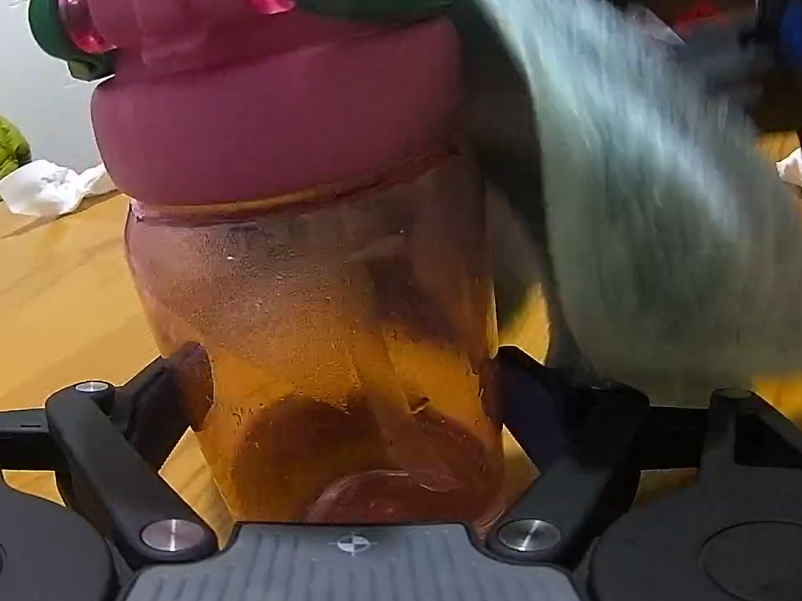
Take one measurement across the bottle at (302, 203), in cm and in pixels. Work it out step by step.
Real span ~ 6.6 cm
Edges: (131, 271), (457, 143)
Apparent span = sqrt((457 - 131)**2 + (271 - 143)**2) = 350 px
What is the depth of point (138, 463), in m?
0.079
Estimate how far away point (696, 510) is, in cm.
6.0
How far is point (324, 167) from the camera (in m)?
0.096
